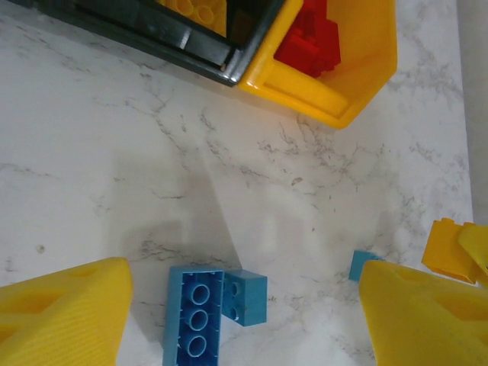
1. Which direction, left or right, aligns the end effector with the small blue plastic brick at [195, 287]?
Left
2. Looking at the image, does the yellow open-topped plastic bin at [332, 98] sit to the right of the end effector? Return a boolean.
True
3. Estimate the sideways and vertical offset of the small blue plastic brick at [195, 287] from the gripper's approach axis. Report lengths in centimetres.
Left: 3.2 centimetres, then down: 8.0 centimetres
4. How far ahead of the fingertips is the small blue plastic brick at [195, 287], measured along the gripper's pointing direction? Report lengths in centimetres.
6.3 centimetres
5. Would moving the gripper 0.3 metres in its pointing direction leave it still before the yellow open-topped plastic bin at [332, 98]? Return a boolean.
False
